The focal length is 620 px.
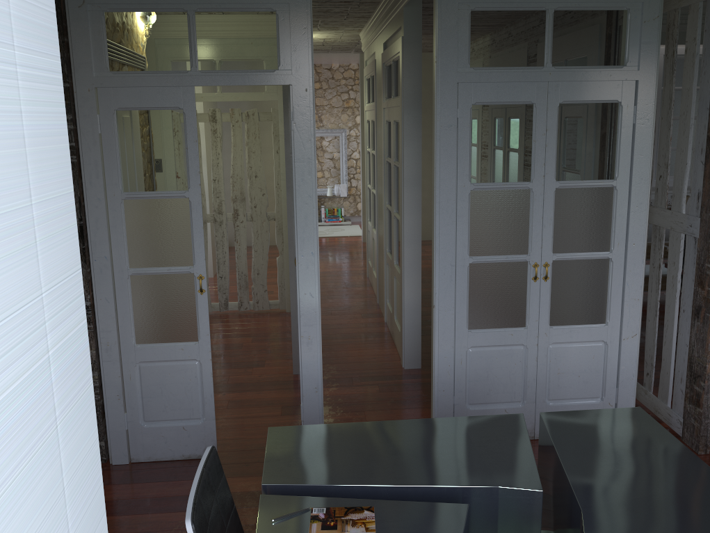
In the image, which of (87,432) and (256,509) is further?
(256,509)

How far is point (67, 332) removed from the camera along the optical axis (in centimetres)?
54

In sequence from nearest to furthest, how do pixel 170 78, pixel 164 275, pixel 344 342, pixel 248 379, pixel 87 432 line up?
pixel 87 432 → pixel 170 78 → pixel 164 275 → pixel 248 379 → pixel 344 342

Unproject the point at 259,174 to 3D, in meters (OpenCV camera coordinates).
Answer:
(-0.97, -0.94, 6.21)

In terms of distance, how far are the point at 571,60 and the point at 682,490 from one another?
7.44ft

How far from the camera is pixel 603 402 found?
12.8ft

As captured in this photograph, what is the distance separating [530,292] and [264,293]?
3457 mm

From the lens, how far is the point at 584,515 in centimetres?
214

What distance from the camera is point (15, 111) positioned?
0.45m

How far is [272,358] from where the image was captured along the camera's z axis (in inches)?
208

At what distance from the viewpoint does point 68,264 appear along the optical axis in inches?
21.4

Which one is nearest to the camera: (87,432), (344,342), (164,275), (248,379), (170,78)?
(87,432)

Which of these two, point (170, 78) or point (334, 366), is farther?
point (334, 366)

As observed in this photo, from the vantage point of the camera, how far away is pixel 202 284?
11.5 feet

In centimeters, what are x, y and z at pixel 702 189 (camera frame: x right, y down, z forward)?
(200, -44, 351)

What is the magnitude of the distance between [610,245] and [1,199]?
3.70 m

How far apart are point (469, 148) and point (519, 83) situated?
455 millimetres

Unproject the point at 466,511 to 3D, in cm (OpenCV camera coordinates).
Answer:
(39, 84, 217)

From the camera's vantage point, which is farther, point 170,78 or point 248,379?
point 248,379

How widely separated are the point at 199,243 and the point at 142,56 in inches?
41.1

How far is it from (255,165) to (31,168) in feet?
19.2

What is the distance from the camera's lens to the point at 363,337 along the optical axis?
574 cm

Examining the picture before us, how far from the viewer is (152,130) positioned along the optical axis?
3313mm
